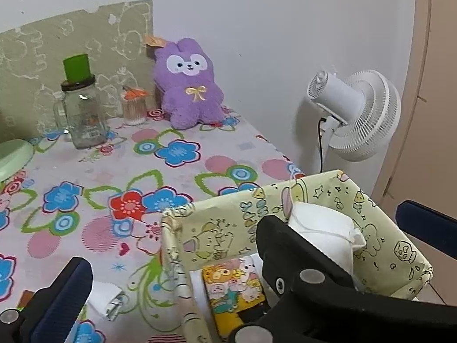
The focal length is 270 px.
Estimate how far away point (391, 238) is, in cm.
19.4
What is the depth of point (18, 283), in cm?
27.0
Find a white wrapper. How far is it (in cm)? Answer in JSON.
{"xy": [109, 300], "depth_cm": 23.8}
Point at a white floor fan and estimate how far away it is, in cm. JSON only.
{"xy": [356, 115], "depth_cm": 64.7}
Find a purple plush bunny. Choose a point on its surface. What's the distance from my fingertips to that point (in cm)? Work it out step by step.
Where the fingertips would meet: pixel (195, 255), depth ~ 13.1 cm
Purple plush bunny: pixel (189, 84), depth ~ 54.2 cm
Ahead = object depth - fingertip depth = 54.2 - 13.1 = 41.1 cm
Right of the fingertips ~ -1.4 cm
Down from the fingertips ~ -24.4 cm
Distance = sqrt(ahead**2 + right**2 + down**2) = sqrt(41.1**2 + (-1.4)**2 + (-24.4)**2) = 47.8 cm
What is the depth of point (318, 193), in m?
0.26
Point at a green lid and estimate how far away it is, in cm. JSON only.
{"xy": [77, 68], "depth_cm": 44.4}
